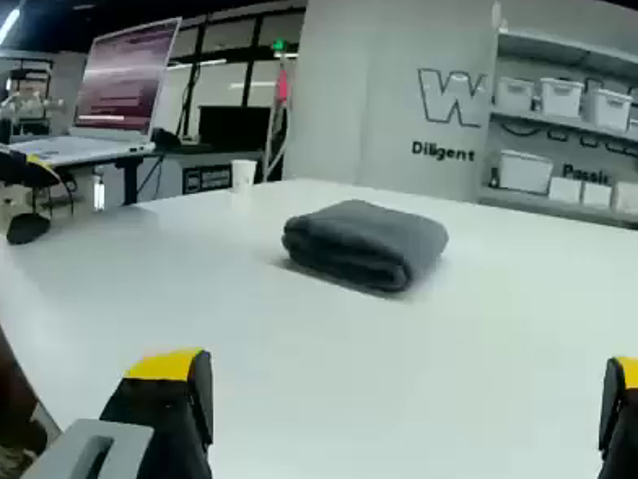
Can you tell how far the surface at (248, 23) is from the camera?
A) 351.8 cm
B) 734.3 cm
A) 351.8 cm
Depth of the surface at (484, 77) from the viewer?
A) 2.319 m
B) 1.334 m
A) 2.319 m
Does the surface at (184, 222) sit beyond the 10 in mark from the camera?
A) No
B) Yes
B) Yes
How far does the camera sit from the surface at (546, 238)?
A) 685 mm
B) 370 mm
A) 685 mm
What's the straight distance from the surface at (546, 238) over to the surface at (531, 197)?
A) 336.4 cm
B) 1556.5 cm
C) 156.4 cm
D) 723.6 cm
C) 156.4 cm
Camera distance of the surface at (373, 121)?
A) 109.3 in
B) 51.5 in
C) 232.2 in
A) 109.3 in
